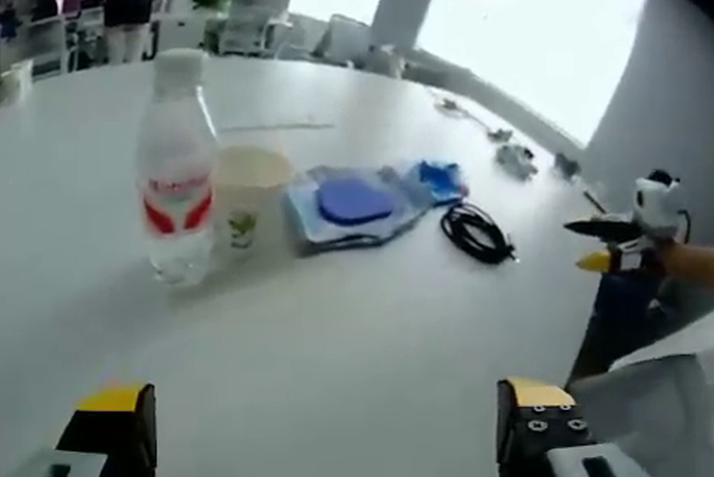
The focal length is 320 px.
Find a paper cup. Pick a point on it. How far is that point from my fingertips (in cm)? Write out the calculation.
Where the fingertips would meet: at (309, 374), depth ≈ 12.4 cm
Paper cup: at (253, 175), depth ≈ 24.2 cm
Ahead = object depth - fingertip depth = 24.2 - 12.4 = 11.8 cm
Right of the fingertips ≈ -4.7 cm
Down from the fingertips ≈ -11.0 cm
Straight-line distance = √(ahead² + right² + down²) = √(11.8² + (-4.7)² + (-11.0)²) = 16.8 cm
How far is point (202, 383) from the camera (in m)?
0.193
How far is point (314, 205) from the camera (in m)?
0.353
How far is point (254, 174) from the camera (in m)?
0.243
